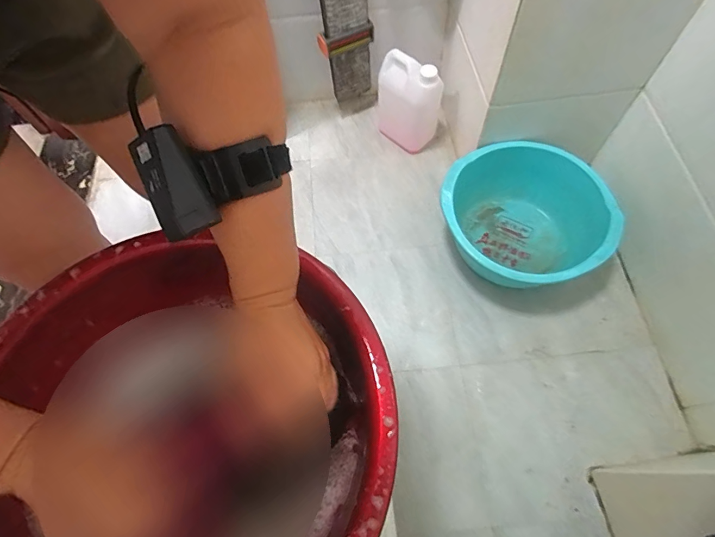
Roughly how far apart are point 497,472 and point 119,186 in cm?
115.7

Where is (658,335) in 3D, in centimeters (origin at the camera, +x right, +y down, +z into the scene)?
(62.5, 13.8, 86.4)

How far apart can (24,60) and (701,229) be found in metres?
1.00

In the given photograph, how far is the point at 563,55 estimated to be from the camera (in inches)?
26.16

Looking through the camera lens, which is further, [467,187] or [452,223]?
[467,187]

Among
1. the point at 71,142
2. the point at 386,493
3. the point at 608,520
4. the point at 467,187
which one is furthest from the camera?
the point at 71,142

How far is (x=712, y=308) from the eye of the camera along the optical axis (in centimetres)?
74.1

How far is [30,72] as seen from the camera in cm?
41.8

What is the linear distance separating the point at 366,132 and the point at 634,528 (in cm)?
104.7

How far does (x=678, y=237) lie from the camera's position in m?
0.79

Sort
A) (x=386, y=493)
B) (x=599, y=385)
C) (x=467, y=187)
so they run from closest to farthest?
(x=386, y=493), (x=599, y=385), (x=467, y=187)

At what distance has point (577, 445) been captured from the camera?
2.648 feet

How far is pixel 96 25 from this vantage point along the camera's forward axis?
0.40 metres

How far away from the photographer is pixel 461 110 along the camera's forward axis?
102.0 cm

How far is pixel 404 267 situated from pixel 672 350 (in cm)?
57.1

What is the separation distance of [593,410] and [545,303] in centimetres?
23.4

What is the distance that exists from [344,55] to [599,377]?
0.92 meters

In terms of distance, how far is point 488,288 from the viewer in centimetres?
94.6

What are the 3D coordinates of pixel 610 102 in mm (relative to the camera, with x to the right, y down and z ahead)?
(534, -349, 878)

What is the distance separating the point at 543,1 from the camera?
62.3 centimetres

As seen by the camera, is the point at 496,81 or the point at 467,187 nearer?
the point at 496,81

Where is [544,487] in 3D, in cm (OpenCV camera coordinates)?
(35.3, 41.3, 78.4)

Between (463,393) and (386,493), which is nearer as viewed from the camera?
(386,493)
